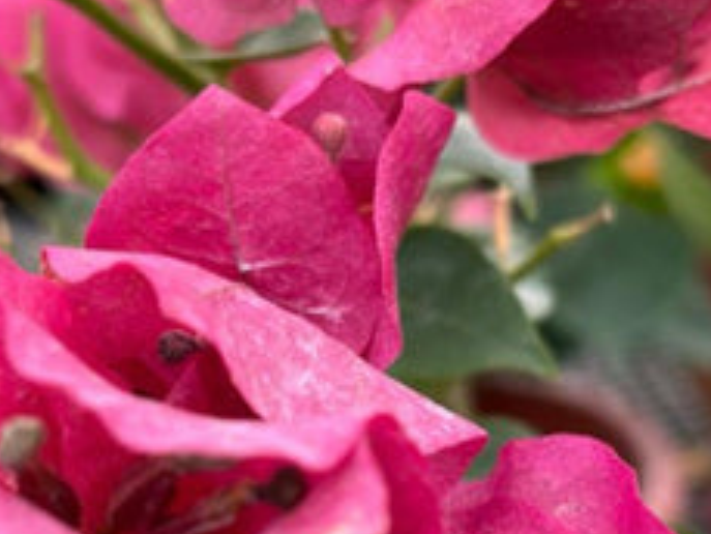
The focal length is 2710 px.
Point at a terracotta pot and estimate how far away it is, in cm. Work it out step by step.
Location: (591, 420)
Edges: (476, 377), (684, 476)
Span in pixels = sqrt((684 - 476)^2 + (476 - 377)^2) = 230 px
Physical span: about 5.5 cm
Distance = focal length * physical span / span in pixels = 2710 * 5.5 / 230 = 64.8 cm
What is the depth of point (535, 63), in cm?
26.5
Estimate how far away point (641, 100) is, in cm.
26.3
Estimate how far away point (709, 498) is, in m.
0.807
